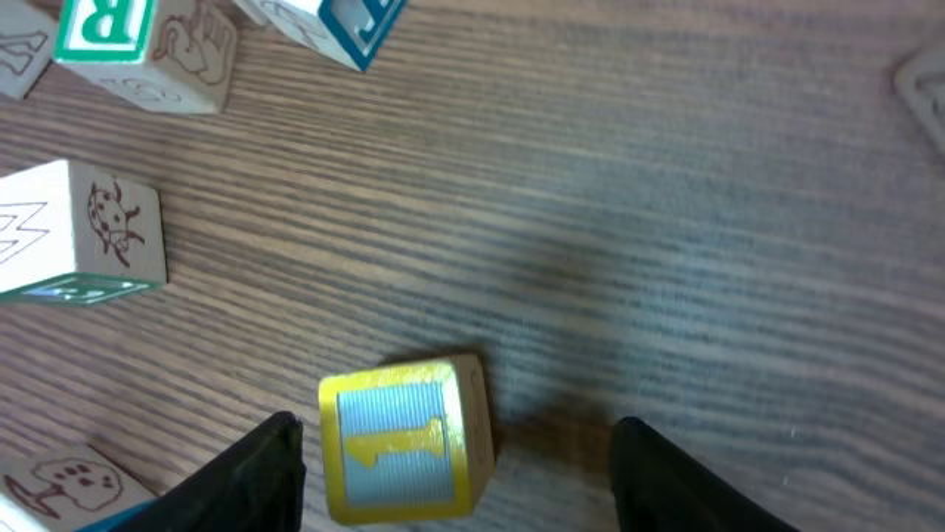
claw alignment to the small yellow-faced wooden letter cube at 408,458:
0.012 metres left; 0.003 metres down
